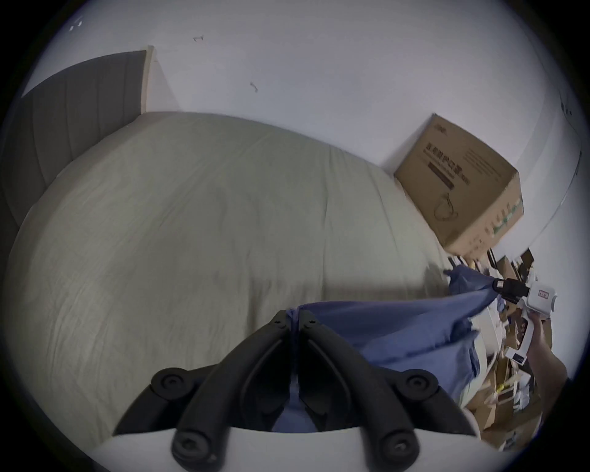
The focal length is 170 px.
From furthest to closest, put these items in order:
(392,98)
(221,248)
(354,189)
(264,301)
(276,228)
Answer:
(392,98) > (354,189) > (276,228) > (221,248) > (264,301)

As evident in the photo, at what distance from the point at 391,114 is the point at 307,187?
0.745 metres

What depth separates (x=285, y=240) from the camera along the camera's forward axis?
0.299 metres

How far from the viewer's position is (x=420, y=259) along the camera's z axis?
17.05 inches

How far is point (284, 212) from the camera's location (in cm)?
34.4

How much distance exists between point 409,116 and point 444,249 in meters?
0.723

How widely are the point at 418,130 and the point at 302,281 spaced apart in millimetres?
1095

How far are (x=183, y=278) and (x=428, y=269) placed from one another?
0.595m

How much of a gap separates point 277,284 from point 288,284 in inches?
0.62

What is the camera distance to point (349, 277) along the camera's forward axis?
0.295 m

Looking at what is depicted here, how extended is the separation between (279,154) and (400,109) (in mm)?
744

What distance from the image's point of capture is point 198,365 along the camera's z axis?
5.50 inches

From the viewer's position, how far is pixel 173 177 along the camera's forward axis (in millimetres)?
304

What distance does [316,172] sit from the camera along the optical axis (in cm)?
51.7

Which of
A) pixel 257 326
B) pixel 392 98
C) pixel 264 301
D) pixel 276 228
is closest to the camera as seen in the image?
pixel 257 326

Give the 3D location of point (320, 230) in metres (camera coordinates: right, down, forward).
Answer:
(0.051, -0.012, 0.345)

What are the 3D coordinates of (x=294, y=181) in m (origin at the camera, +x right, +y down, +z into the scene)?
(-0.002, -0.143, 0.436)

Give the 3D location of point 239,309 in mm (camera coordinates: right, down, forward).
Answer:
(-70, 92, 201)

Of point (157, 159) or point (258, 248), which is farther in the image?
point (157, 159)

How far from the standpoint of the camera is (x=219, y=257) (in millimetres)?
236

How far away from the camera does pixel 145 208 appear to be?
0.768ft

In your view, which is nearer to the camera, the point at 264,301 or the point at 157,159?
the point at 264,301

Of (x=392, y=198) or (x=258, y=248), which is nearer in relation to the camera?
(x=258, y=248)
